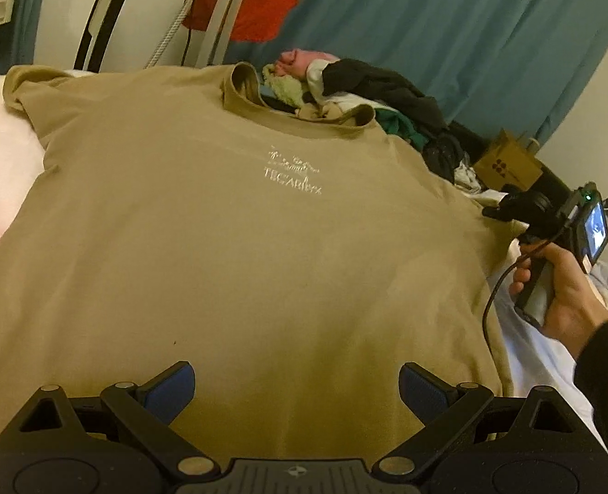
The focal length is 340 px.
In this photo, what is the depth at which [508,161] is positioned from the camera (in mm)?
1381

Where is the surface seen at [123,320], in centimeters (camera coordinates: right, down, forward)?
(-10.0, 3.8, 16.6)

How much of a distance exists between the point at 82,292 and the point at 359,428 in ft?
0.610

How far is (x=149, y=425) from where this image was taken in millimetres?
68

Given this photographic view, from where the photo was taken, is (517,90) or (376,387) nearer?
(376,387)

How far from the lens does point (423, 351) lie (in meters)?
0.252

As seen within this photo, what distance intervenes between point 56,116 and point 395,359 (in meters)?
0.393

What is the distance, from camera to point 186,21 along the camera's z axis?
0.949 meters

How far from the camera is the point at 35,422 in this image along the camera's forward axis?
62mm

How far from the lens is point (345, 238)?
30.6 cm

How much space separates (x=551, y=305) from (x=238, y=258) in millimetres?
346

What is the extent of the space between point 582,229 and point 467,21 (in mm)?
1327

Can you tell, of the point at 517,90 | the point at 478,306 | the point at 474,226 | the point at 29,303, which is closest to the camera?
the point at 29,303

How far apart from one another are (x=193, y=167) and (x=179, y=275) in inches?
4.91

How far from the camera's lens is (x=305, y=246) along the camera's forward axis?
278 mm

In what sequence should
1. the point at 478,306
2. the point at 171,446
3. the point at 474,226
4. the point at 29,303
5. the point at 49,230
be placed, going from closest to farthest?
the point at 171,446 < the point at 29,303 < the point at 49,230 < the point at 478,306 < the point at 474,226

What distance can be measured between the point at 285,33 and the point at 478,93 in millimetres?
927

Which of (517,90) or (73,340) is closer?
(73,340)

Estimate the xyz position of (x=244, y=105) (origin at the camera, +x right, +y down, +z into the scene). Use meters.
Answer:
(-0.074, -0.179, 0.398)

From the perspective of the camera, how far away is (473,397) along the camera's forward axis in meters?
0.083

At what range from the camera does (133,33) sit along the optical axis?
1158 millimetres

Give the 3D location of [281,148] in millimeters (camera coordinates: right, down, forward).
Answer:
(-26, -113, 376)

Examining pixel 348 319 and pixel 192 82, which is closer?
pixel 348 319
